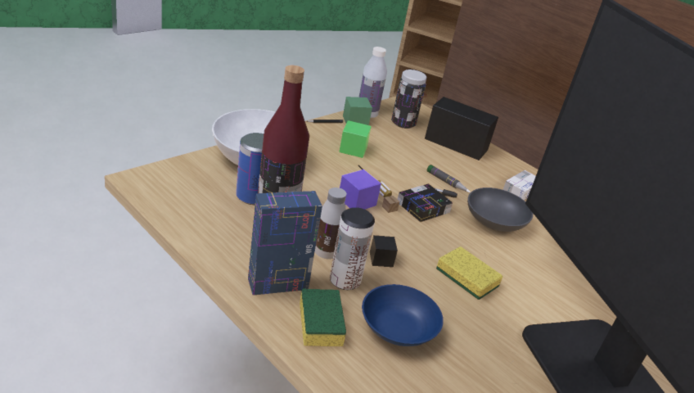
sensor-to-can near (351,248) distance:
3 feet
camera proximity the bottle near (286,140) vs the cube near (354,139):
the bottle
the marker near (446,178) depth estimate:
5 feet
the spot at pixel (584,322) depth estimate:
3 feet
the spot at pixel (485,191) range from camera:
4 feet
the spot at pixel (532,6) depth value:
5 feet
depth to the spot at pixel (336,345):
3 feet
